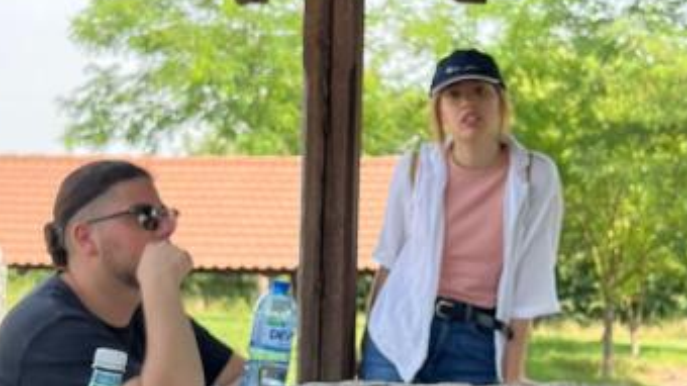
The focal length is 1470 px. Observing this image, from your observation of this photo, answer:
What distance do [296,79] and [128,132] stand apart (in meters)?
3.57

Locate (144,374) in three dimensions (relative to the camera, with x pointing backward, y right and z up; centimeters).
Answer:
(-382, -52, -47)

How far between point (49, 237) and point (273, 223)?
16.5 m

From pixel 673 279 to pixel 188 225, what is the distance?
28.9 feet

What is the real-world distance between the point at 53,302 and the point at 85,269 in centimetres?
21

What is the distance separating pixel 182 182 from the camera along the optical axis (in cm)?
2174

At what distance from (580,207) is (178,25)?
31.2 feet

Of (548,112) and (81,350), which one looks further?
(548,112)

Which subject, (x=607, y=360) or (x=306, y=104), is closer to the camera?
(x=306, y=104)

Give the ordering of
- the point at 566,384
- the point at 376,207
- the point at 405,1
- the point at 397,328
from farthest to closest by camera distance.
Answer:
the point at 405,1, the point at 376,207, the point at 397,328, the point at 566,384

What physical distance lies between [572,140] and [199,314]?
7947 mm

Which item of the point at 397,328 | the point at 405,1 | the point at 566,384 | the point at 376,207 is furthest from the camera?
the point at 405,1

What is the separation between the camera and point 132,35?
27.9 metres

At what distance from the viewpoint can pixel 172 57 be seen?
27.7 meters

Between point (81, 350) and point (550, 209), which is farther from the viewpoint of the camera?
point (550, 209)

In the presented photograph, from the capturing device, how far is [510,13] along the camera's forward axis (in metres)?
21.7

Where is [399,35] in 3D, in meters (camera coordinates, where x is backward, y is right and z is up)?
(-25.98, 0.98, 2.78)

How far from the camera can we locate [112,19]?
1098 inches

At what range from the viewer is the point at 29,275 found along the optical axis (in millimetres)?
22765

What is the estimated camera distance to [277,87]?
27.2 metres

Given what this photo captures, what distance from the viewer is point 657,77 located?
19.3 m

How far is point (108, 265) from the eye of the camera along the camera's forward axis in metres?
4.17

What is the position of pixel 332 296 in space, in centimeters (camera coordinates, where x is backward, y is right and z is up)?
(-605, -5, -42)
